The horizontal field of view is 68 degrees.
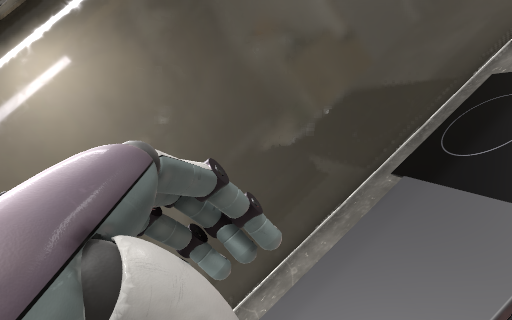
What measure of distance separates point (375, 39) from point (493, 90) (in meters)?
0.241

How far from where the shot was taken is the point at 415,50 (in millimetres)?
776

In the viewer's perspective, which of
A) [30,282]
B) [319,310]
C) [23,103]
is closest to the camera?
[30,282]

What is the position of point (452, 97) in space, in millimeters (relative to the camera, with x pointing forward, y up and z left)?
(809, 133, -419)

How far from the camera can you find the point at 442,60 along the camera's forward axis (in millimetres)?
795

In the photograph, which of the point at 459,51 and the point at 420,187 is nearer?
the point at 420,187

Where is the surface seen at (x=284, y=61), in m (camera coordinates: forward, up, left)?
(0.707, 0.184, -0.053)

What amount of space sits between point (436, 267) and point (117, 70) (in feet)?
1.804

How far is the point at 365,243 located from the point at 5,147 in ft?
1.871

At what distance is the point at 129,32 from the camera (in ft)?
2.075

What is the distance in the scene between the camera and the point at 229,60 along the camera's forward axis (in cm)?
68.1

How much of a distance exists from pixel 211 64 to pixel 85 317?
63.4cm

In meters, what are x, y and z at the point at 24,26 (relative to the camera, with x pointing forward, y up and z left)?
(0.592, 0.208, 0.361)

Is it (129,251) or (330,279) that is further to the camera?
(330,279)

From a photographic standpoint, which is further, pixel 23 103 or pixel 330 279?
pixel 23 103

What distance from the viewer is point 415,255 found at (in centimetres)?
43.2

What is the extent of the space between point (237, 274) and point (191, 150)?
257mm

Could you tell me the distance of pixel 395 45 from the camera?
2.502 feet

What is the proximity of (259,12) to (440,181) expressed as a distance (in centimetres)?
42.6

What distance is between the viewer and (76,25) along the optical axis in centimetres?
61.1

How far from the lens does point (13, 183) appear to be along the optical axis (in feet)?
2.017

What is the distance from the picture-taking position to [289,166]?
735 millimetres

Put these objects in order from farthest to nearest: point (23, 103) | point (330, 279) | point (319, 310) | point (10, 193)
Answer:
point (23, 103), point (330, 279), point (319, 310), point (10, 193)
